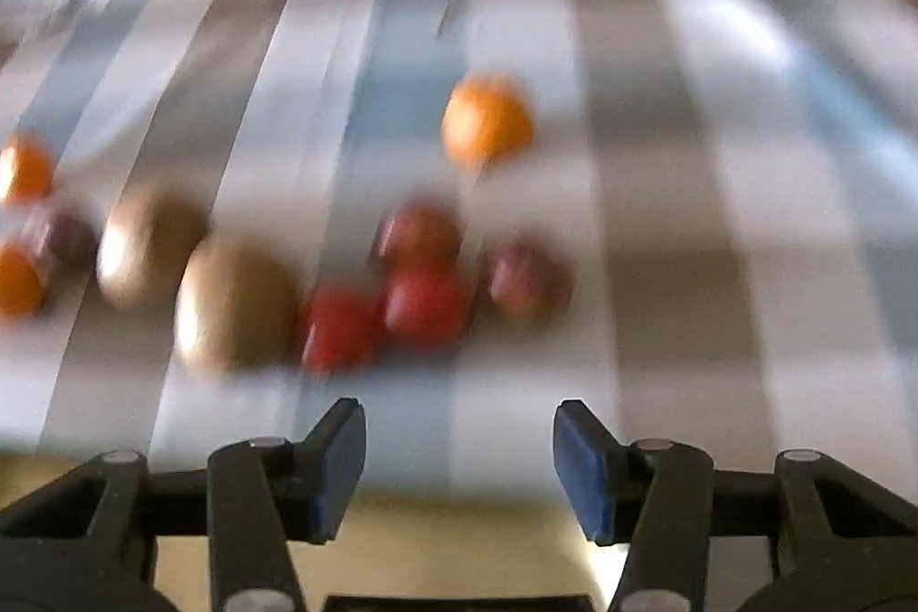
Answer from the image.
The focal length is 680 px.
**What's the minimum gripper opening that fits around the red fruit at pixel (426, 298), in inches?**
Roughly 1.3 in

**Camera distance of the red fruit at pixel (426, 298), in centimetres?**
Roughly 25.4 cm

